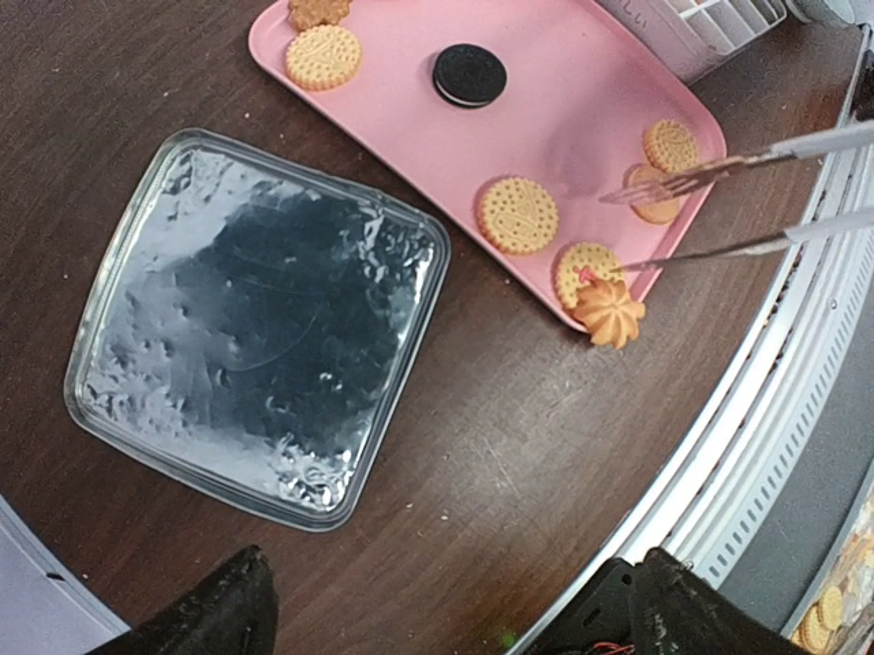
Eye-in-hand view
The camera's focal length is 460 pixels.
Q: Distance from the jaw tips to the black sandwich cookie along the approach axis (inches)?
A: 9 inches
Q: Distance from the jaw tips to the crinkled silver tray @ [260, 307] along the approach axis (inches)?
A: 6 inches
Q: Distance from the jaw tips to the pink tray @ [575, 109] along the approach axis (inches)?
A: 10 inches
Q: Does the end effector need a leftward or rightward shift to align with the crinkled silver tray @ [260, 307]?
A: left
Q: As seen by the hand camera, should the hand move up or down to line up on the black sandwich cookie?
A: up
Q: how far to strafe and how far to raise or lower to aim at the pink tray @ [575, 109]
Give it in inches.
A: right 3 inches, then up 5 inches
